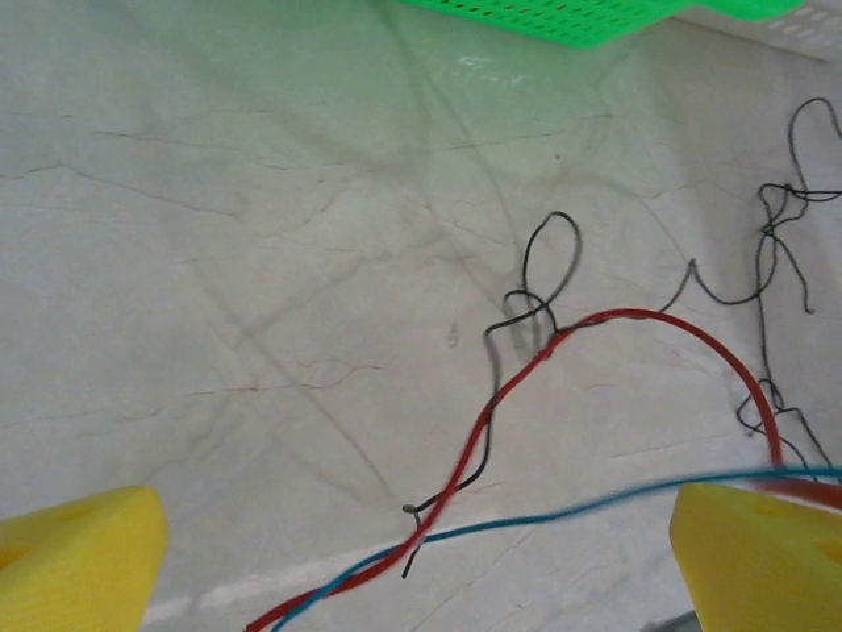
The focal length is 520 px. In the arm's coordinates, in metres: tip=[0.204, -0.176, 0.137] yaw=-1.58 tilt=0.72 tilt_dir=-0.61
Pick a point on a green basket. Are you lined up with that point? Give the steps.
Green basket: pixel (574, 23)
Spot straight below the gripper: (279, 442)
Error right in the image ≈ 0.120 m
Error up in the image ≈ 0.186 m
Image right, in the arm's axes = (cos(yaw), sin(yaw)) = (cos(-1.58), sin(-1.58)) = (-0.009, -1.000)
Image up, in the arm's axes = (-sin(yaw), cos(yaw)) = (1.000, -0.009)
Move = error right × image right + error up × image up = 0.120 × (-0.009, -1.000) + 0.186 × (1.000, -0.009) = (0.185, -0.122) m
Goal = tip + move = (0.204, -0.176) + (0.185, -0.122) = (0.389, -0.298) m
Length of the move = √(0.185² + (-0.122)²) = 0.222 m
Lined up (within 0.02 m)? 0.222 ≥ 0.02, so no
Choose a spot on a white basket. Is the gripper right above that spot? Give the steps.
White basket: pixel (811, 29)
Spot straight below the gripper: (279, 442)
Error right in the image ≈ 0.318 m
Error up in the image ≈ 0.243 m
Image right, in the arm's axes = (cos(yaw), sin(yaw)) = (cos(-1.58), sin(-1.58)) = (-0.009, -1.000)
Image up, in the arm's axes = (-sin(yaw), cos(yaw)) = (1.000, -0.009)
Move = error right × image right + error up × image up = 0.318 × (-0.009, -1.000) + 0.243 × (1.000, -0.009) = (0.240, -0.320) m
Goal = tip + move = (0.204, -0.176) + (0.240, -0.320) = (0.444, -0.496) m
Length of the move = √(0.240² + (-0.320)²) = 0.400 m
Lined up (within 0.02 m)? 0.400 ≥ 0.02, so no
